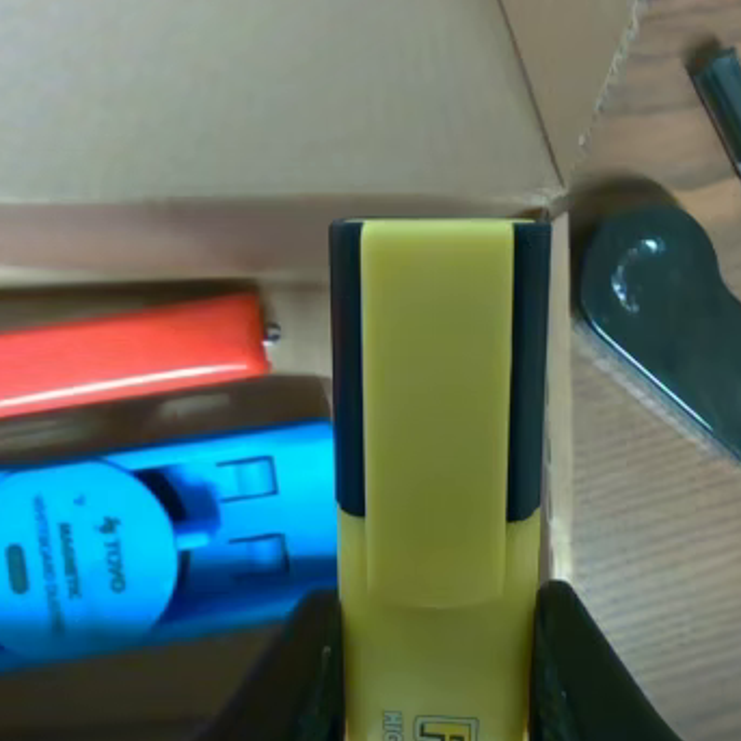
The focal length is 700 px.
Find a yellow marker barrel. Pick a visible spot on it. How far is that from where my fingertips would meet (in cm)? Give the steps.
Where the fingertips would meet: pixel (415, 626), depth ≈ 9.5 cm
Yellow marker barrel: pixel (441, 281), depth ≈ 7.2 cm
Ahead = object depth − fingertip depth = 7.2 − 9.5 = -2.3 cm
Right of the fingertips ≈ 0.3 cm
Down from the fingertips ≈ -4.4 cm
Total distance = √(ahead² + right² + down²) = √((-2.3)² + 0.3² + (-4.4)²) = 5.0 cm
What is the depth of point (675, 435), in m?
0.228
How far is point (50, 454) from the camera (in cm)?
20.2
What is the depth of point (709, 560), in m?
0.231
